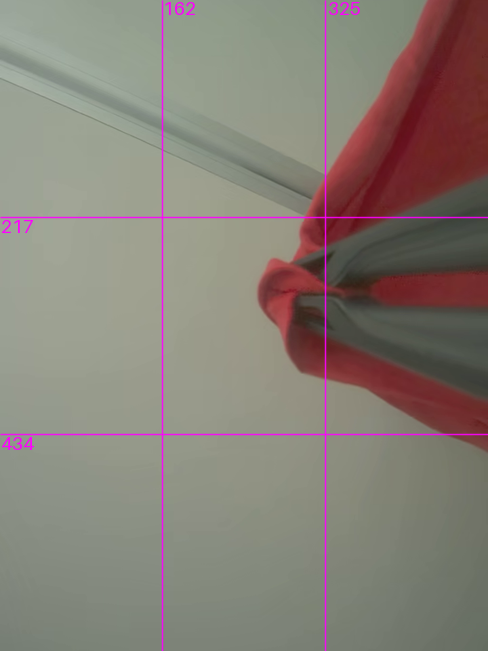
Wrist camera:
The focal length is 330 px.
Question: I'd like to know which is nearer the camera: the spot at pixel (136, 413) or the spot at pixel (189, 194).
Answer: the spot at pixel (136, 413)

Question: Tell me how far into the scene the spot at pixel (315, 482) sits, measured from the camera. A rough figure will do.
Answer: ~32 cm

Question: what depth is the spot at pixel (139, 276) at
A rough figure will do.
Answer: ~32 cm

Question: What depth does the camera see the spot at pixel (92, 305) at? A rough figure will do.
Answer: ~30 cm

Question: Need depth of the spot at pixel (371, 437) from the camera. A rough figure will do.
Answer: ~35 cm

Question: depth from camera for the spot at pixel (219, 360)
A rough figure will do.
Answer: ~32 cm

